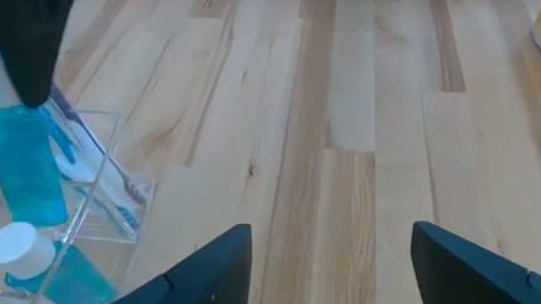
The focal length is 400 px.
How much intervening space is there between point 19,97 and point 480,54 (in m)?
0.40

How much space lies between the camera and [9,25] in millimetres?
163

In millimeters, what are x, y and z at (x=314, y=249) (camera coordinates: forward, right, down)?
(287, 32, 71)

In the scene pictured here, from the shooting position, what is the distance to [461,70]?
1.281 ft

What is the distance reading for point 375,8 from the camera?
1.542 ft

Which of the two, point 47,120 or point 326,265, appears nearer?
point 47,120

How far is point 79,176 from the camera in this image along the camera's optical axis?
0.853 ft

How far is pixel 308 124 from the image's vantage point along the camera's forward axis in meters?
0.36

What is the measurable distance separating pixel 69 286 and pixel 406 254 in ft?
0.71

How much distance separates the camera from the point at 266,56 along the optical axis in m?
0.43

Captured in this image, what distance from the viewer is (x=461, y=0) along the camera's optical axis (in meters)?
0.47

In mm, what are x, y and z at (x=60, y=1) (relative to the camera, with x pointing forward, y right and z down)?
(177, -89, -64)

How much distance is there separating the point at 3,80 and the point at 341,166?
0.768 feet

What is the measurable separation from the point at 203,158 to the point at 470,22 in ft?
1.10

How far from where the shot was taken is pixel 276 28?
0.46 meters

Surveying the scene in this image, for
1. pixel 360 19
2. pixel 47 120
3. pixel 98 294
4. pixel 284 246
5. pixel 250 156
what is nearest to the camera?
pixel 47 120

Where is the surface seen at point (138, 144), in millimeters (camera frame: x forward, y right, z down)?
(367, -118, -6)

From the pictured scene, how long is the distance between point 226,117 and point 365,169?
0.453 ft

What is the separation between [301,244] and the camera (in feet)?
0.95

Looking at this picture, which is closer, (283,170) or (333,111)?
(283,170)

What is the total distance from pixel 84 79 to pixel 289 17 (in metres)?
0.23

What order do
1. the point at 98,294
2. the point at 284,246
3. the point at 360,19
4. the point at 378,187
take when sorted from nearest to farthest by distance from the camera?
the point at 98,294
the point at 284,246
the point at 378,187
the point at 360,19
